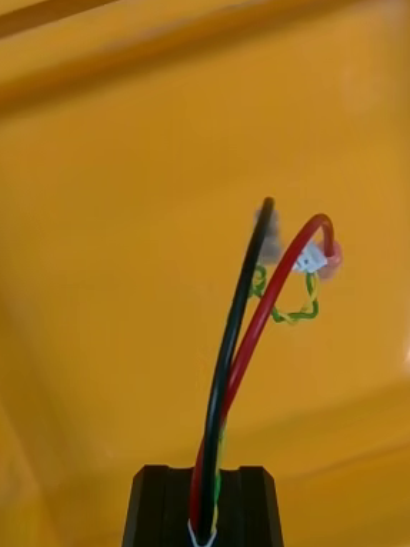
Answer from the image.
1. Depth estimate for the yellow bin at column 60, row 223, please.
30.0 cm
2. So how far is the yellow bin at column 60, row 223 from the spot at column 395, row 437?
24.0 cm
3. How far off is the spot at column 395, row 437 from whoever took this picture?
35.9 cm
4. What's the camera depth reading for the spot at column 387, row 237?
31.5 cm
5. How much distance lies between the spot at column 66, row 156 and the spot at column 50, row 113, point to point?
2.3 cm
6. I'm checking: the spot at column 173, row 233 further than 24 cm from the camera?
yes
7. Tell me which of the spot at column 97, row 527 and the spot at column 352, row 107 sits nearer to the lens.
the spot at column 352, row 107
